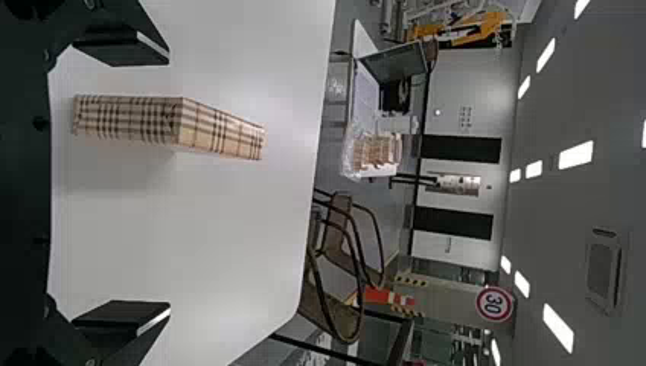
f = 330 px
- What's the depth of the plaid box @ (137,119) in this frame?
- about 0.221 meters
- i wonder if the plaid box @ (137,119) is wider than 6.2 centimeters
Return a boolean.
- false
